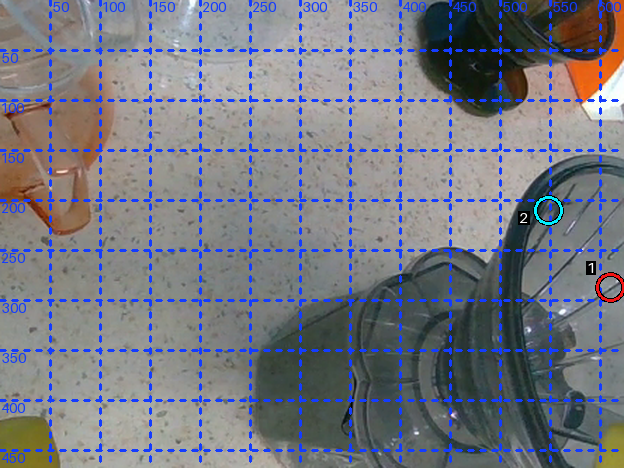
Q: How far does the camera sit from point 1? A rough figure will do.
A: 17 cm
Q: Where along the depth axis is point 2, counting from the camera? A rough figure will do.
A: 14 cm
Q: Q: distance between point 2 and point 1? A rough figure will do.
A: 5 cm
